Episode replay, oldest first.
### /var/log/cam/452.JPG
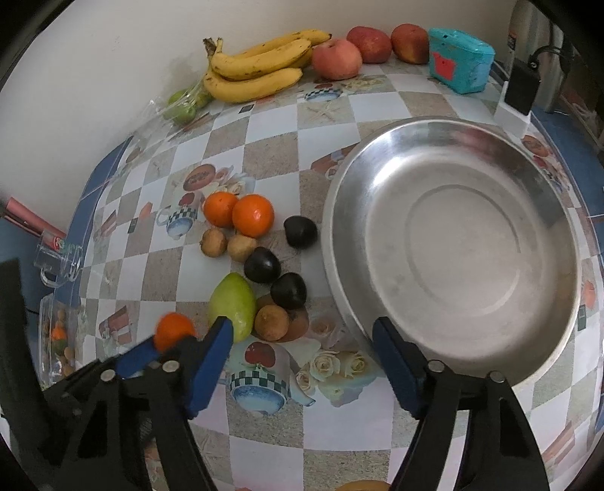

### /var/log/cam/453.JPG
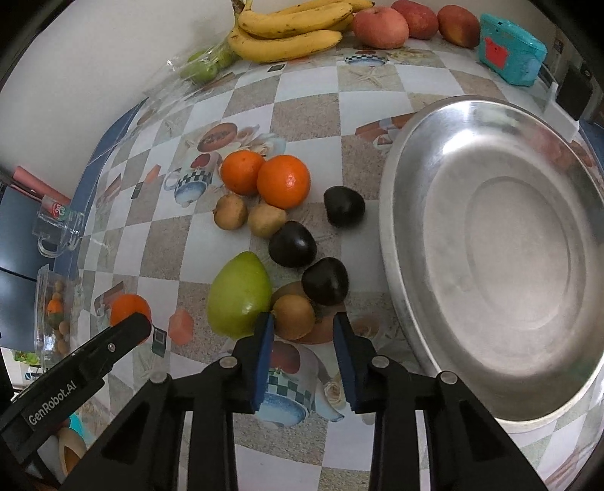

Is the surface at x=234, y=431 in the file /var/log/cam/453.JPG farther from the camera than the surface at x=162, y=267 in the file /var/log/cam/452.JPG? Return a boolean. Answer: False
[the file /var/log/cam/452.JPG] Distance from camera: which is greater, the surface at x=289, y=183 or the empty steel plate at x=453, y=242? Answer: The surface at x=289, y=183
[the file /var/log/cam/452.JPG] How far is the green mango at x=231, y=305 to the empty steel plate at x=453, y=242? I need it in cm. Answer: 17.4 cm
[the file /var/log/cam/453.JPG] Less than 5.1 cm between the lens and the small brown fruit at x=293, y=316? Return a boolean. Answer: False
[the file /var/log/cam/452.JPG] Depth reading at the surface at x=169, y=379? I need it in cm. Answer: 6.4 cm
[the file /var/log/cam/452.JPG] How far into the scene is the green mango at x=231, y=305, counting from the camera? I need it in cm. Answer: 15.3 cm
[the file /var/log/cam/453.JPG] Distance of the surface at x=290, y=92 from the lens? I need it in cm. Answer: 19.5 cm
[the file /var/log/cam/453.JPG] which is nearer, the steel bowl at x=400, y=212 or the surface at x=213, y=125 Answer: The steel bowl at x=400, y=212
